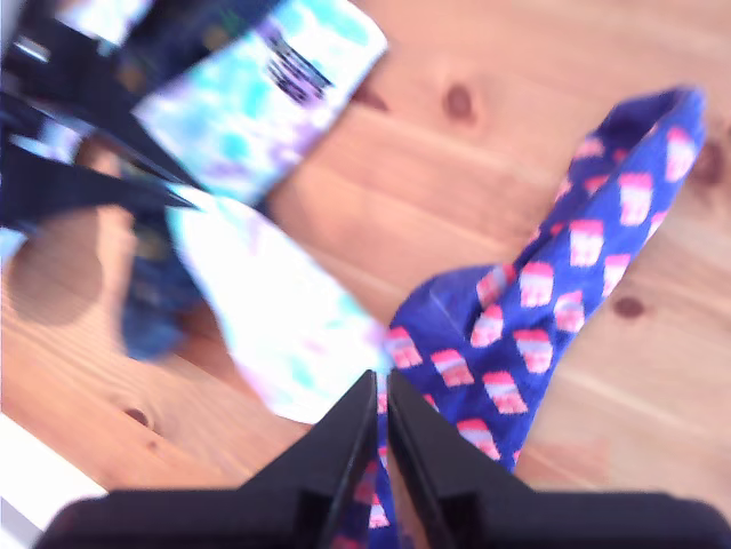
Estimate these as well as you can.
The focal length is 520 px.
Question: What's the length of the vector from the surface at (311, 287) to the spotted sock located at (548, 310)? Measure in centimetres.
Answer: Around 11.8 cm.

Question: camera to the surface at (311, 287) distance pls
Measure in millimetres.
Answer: Around 266 mm.

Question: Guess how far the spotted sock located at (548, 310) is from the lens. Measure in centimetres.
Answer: Around 24.8 cm.

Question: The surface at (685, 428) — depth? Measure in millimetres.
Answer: Around 245 mm.

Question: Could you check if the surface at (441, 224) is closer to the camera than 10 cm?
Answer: No.

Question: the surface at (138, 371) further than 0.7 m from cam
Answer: No.

